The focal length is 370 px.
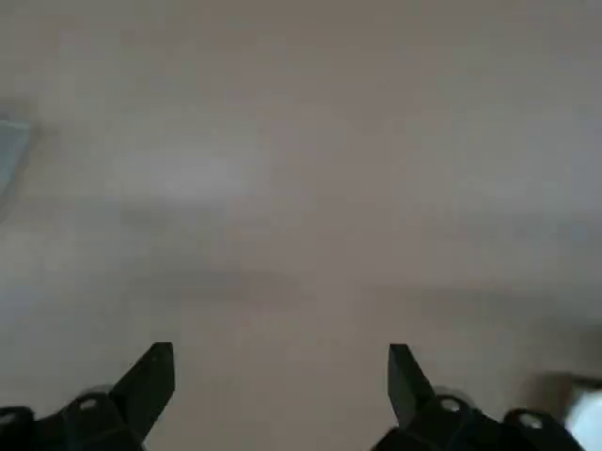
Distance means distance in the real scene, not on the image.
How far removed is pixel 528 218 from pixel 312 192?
201 millimetres

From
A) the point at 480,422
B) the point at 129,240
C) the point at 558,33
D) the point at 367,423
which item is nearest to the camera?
the point at 480,422

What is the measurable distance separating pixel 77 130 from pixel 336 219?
0.304m

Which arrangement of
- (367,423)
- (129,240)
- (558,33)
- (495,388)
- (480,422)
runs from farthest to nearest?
(129,240)
(367,423)
(495,388)
(558,33)
(480,422)

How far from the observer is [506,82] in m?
0.325

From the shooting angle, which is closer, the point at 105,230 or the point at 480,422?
the point at 480,422

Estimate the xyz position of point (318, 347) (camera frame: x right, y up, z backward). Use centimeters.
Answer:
(1.6, -12.1, -37.7)

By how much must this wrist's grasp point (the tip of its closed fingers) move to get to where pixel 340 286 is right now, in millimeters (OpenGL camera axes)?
(46, -5, -211)

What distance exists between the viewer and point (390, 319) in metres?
0.362

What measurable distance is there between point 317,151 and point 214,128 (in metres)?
0.110

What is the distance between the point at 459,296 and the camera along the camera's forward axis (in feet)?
1.143

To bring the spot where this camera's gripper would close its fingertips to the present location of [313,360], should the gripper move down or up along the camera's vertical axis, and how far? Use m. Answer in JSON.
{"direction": "down", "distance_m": 0.084}

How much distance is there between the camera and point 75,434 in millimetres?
83

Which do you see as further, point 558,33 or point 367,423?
point 367,423

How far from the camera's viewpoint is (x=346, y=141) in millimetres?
354

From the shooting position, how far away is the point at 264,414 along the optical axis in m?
0.394

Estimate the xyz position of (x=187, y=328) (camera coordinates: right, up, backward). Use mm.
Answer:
(-127, -108, -401)

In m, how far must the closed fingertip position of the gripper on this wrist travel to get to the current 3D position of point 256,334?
0.242

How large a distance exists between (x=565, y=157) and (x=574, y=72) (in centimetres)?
7.3

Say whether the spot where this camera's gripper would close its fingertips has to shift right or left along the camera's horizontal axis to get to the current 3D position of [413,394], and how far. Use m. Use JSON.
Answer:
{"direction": "right", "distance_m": 0.040}

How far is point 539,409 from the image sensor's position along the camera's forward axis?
1.127ft

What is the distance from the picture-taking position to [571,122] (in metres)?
0.319

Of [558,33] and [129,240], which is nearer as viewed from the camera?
[558,33]

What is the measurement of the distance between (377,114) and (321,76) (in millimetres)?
66

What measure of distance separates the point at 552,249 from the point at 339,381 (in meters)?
0.240

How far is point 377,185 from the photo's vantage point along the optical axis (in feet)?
1.157

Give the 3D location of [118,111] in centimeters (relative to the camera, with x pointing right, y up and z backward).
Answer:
(-20.0, 13.0, -39.3)
